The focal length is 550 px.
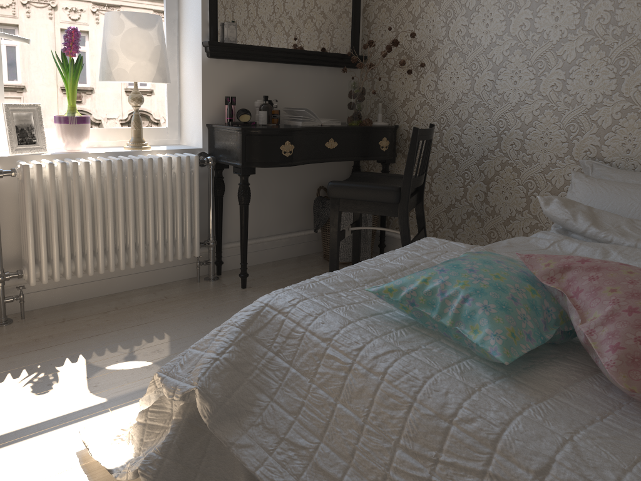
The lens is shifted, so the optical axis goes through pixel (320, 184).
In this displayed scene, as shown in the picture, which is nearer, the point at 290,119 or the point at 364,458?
the point at 364,458

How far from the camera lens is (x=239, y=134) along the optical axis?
2.68 m

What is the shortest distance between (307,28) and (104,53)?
1.17 meters

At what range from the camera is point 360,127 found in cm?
308

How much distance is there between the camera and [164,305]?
2.57 meters

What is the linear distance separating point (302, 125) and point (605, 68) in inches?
57.6

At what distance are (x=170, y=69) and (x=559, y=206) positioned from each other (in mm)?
2074

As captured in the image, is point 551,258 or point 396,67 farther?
point 396,67

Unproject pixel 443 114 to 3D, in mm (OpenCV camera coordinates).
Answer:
(685, -393, 3076)

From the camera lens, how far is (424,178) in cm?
283

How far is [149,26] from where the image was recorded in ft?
8.54

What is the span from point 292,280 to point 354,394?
194cm

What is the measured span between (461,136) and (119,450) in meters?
2.23

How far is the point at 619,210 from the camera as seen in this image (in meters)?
2.06

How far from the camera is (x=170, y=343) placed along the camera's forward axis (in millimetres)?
2184

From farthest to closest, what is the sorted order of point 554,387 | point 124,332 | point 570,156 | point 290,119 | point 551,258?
point 290,119
point 570,156
point 124,332
point 551,258
point 554,387

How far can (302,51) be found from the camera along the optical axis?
3.16 m

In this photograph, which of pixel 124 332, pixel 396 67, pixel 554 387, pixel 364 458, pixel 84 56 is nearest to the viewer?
pixel 554 387

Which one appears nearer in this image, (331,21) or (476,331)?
(476,331)

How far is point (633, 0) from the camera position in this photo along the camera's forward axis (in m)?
2.28

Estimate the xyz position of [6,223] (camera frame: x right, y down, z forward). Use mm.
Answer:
(-1350, 168, 2376)

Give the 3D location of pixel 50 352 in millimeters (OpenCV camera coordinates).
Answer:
(-1019, 631, 2084)

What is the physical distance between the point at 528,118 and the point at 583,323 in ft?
6.21
